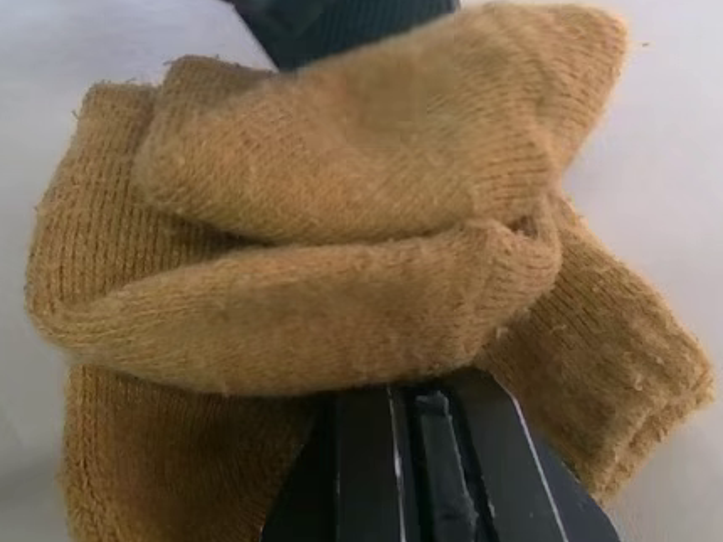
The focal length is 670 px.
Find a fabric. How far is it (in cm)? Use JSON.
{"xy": [209, 297], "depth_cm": 7.3}
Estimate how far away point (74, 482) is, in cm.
7.9
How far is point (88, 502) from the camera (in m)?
0.077
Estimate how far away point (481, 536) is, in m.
0.061
